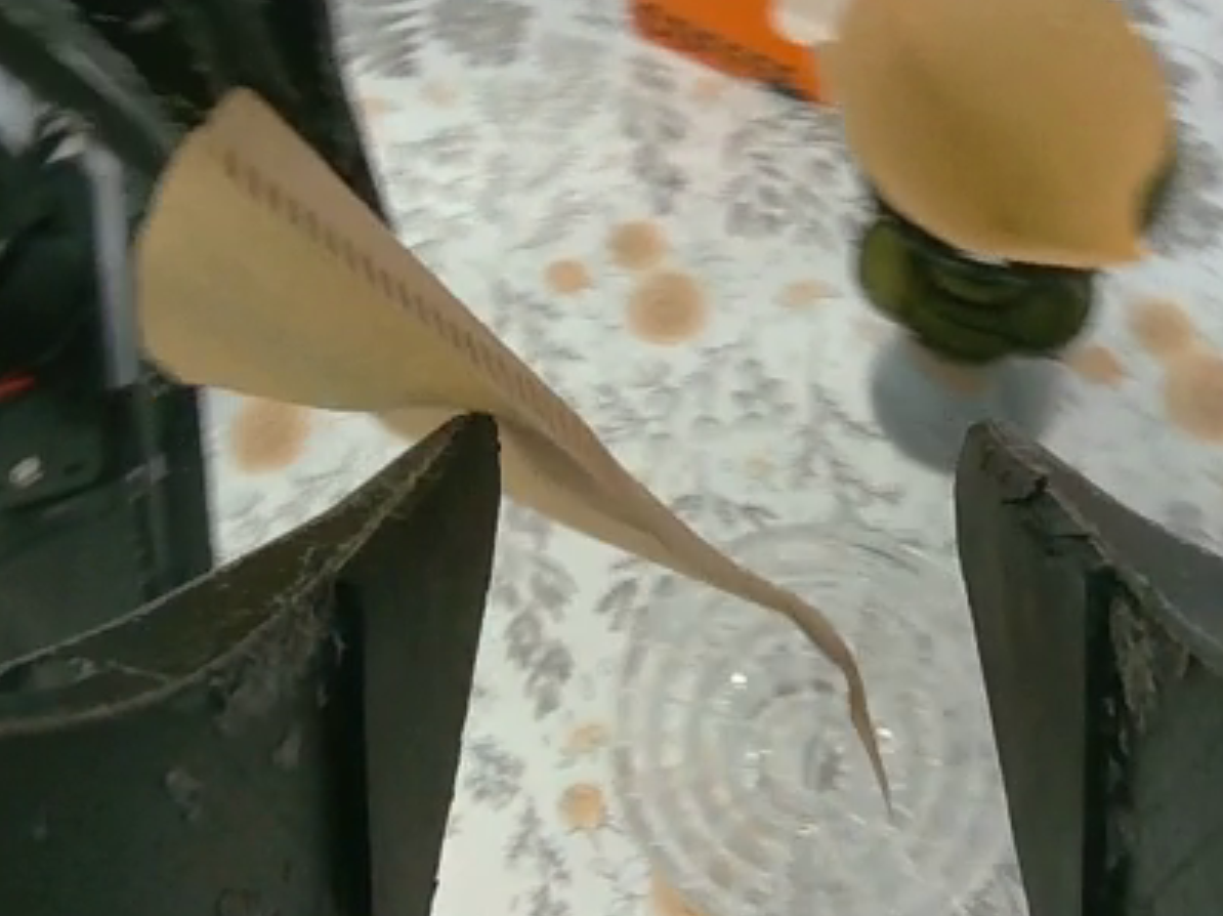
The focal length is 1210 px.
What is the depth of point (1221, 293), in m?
0.590
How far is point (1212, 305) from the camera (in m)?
0.588
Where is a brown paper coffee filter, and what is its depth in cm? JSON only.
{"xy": [997, 84], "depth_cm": 39.8}
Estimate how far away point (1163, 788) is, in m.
0.079
